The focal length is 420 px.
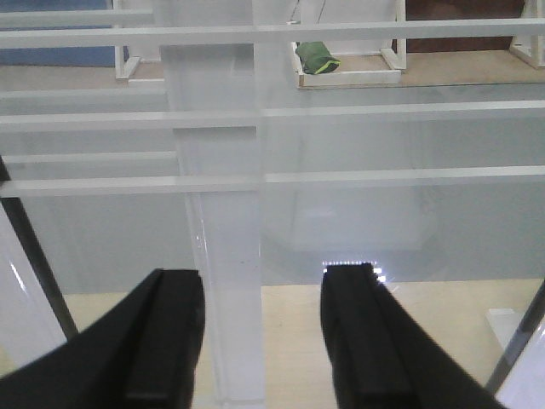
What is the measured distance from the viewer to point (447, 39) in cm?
35.9

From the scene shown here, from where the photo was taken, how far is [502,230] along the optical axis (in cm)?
43.2

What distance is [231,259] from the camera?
49.5cm

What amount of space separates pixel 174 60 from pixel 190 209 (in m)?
0.145

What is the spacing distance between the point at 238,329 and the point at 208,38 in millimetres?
344

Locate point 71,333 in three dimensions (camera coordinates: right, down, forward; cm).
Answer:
(-24.2, 18.6, 53.6)

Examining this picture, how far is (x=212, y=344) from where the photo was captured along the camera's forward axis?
54.7 centimetres

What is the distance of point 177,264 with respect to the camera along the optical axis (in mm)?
476

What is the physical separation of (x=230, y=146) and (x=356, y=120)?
0.366 ft

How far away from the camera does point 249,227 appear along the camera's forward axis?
1.509 ft

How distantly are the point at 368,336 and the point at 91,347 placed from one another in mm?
55

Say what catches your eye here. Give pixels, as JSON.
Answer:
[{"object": "glass", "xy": [382, 221]}]

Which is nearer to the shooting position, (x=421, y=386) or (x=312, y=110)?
(x=421, y=386)

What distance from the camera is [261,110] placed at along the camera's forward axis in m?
0.351

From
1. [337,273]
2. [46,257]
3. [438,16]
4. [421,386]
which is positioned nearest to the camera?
[421,386]

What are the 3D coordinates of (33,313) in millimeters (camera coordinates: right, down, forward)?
(-297, 165, 551)

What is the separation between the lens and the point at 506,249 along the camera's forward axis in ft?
1.474

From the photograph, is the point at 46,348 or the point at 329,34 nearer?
the point at 329,34
